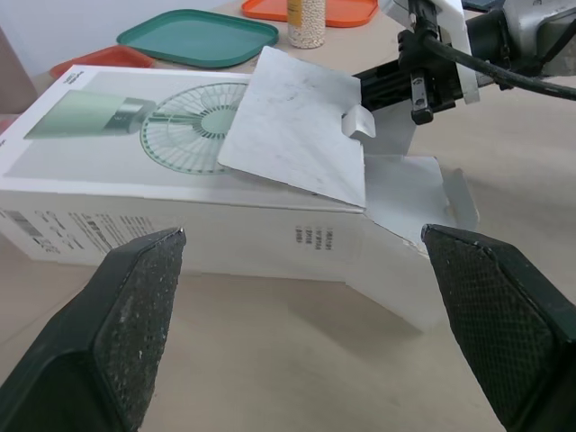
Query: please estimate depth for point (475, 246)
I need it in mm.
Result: Approx. 77 mm.
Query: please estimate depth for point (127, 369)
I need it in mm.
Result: Approx. 63 mm.
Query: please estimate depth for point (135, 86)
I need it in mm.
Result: Approx. 273 mm.
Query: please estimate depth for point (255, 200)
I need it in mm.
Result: Approx. 187 mm.
